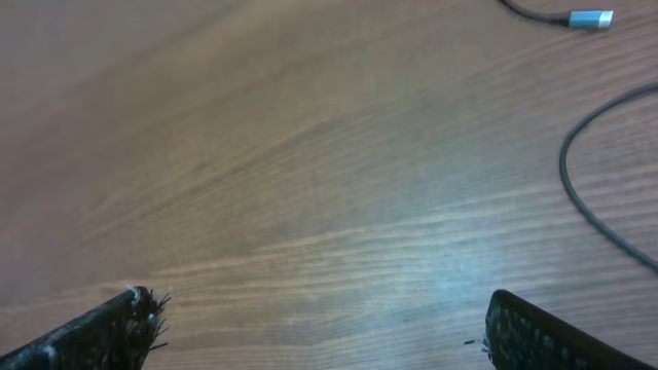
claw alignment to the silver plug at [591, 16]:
Right: 21.6 cm / up: 8.3 cm.
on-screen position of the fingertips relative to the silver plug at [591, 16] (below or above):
Below.
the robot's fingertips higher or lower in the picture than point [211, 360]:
Higher.
